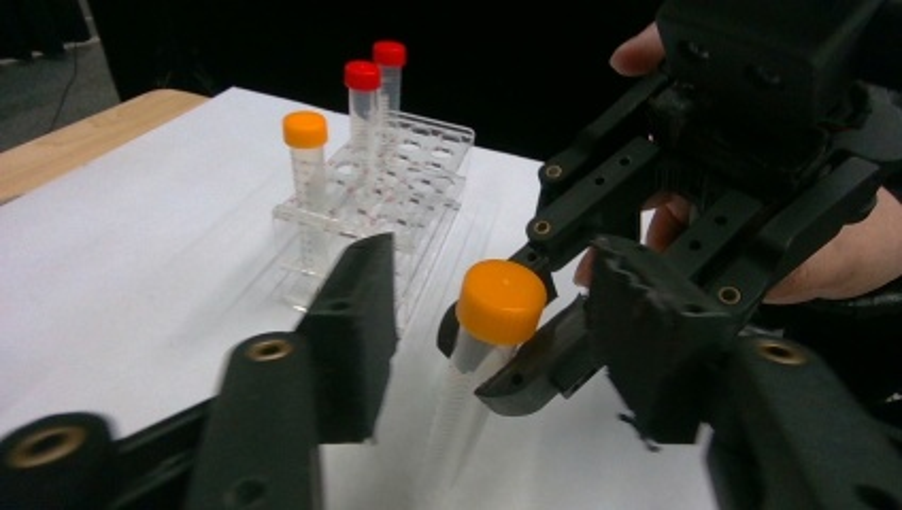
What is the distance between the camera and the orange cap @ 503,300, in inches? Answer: The orange cap @ 503,300 sits about 4.4 inches away.
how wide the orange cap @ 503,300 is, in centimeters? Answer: Around 2.0 centimeters, I'd say.
